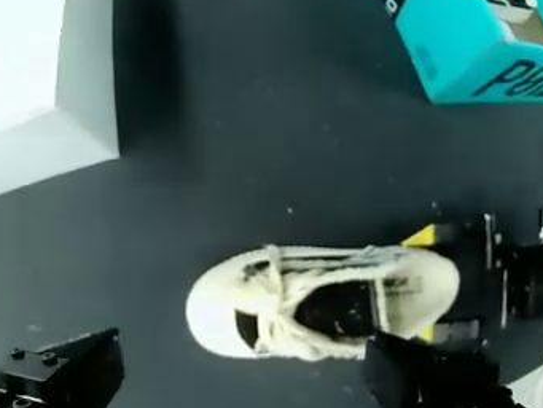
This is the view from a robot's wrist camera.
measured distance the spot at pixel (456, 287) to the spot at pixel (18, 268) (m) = 0.485
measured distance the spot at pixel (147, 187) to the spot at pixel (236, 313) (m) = 0.163
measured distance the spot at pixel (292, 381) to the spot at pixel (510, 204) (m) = 0.354
